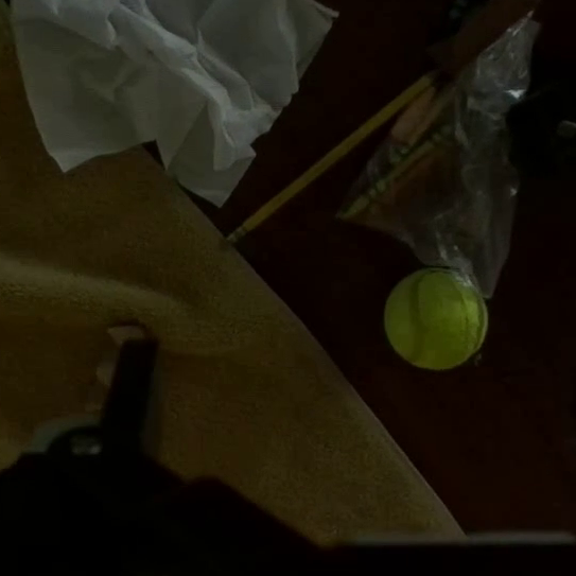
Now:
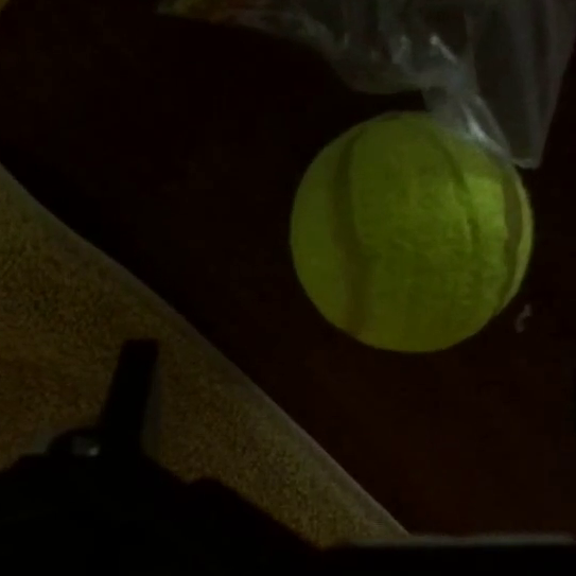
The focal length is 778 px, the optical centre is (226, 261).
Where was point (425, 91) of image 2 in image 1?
[451, 267]
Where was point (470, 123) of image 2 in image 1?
[467, 279]
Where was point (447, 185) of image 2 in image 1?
[457, 303]
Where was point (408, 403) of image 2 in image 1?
[421, 399]
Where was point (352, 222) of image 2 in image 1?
[418, 315]
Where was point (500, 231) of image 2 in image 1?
[476, 323]
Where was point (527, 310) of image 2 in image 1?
[481, 356]
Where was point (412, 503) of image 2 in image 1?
[418, 452]
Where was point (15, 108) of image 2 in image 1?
[266, 252]
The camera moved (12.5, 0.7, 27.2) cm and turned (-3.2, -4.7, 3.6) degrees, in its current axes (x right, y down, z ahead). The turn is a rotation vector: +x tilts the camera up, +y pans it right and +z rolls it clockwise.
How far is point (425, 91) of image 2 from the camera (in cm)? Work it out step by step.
In image 1: (451, 267)
Lens distortion: small
Corrected for the turn = (451, 267) rotated by (3.2, 4.7, -3.6) degrees = (521, 206)
Parallax in y = 206 - 91 = 115 px
Pixels from centre = 206 - 261 = -55 px
Depth = (focal length · move down - pixels from centre · move ahead) / parallax = (778 · 0.7 - (-55) · 27.2) / 115 = (544.6 - (-1496)) / 115 = 2040.6 / 115 = 17.7 cm
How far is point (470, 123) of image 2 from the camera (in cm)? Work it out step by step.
In image 1: (467, 279)
Lens distortion: small
Corrected for the turn = (467, 279) rotated by (3.2, 4.7, -3.6) degrees = (538, 218)
Parallax in y = 218 - 123 = 95 px
Pixels from centre = 218 - 261 = -43 px
Depth = (focal length · move down - pixels from centre · move ahead) / parallax = (778 · 0.7 - (-43) · 27.2) / 95 = (544.6 - (-1169.6)) / 95 = 1714.2 / 95 = 18.0 cm
